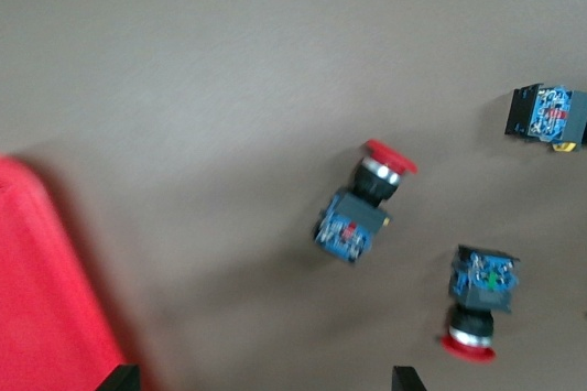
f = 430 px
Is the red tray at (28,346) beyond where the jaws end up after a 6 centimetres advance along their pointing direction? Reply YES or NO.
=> YES
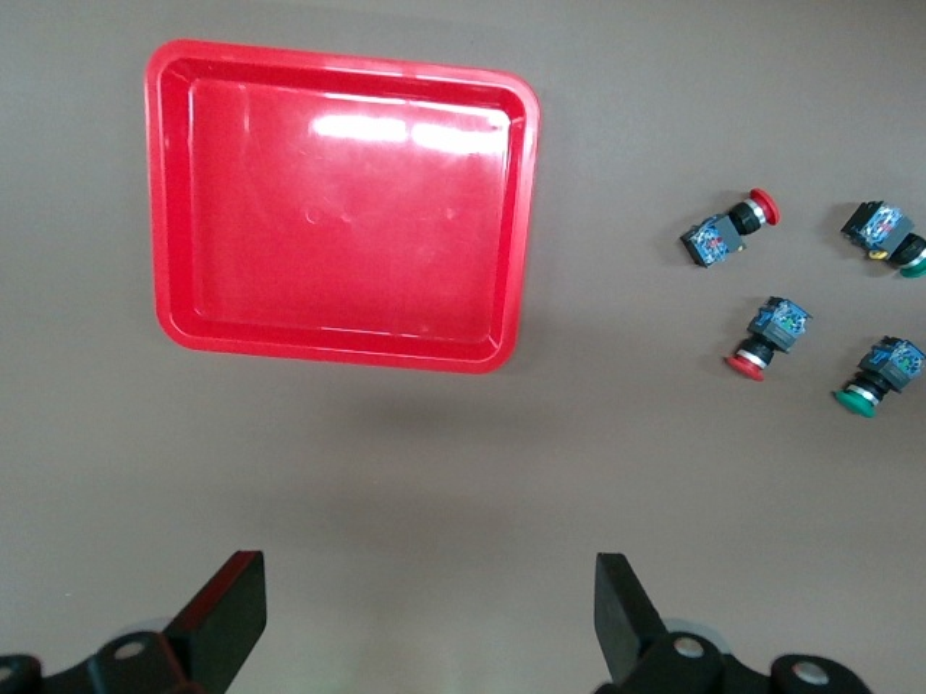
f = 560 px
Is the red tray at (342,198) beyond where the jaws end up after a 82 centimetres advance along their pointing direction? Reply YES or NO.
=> NO
